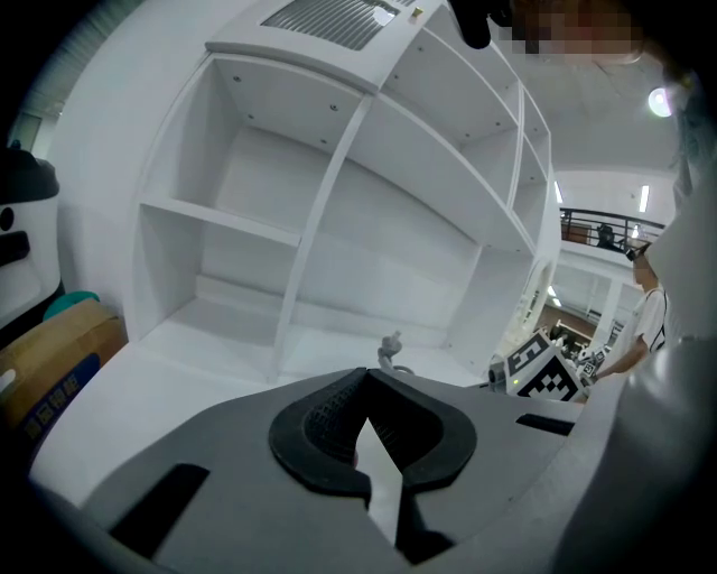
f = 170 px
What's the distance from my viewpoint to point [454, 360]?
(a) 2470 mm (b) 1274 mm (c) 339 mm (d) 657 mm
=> (d) 657 mm
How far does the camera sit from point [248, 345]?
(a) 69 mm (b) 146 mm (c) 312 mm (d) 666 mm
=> (c) 312 mm
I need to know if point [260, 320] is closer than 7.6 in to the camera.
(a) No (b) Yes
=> (a) No
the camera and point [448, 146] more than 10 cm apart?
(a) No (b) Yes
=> (b) Yes
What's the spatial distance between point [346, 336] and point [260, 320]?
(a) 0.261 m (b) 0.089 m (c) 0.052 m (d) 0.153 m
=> (a) 0.261 m
